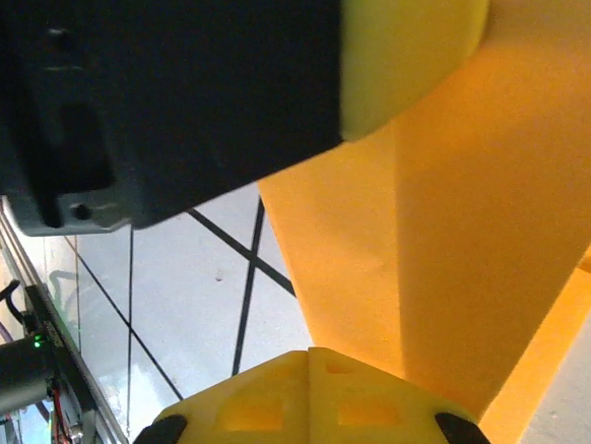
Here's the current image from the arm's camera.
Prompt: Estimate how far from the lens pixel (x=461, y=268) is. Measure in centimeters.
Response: 8.1 centimeters.

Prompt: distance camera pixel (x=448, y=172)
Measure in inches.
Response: 3.2 inches.

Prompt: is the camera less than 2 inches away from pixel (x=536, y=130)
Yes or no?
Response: No.

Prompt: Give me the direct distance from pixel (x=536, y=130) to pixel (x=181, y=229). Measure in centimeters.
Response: 13.9 centimeters.

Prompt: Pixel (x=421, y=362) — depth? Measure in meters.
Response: 0.092 meters.

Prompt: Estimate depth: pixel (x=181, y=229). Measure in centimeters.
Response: 17.2 centimeters.

